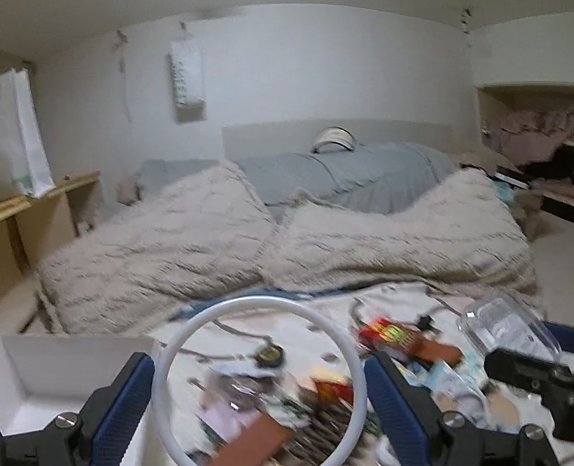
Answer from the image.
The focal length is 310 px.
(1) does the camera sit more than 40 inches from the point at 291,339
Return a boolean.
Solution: False
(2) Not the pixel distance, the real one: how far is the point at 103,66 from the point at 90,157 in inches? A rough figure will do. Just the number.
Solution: 16
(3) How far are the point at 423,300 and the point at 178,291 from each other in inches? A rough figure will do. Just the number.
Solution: 20
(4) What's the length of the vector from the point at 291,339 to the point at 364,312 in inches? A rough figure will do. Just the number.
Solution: 6
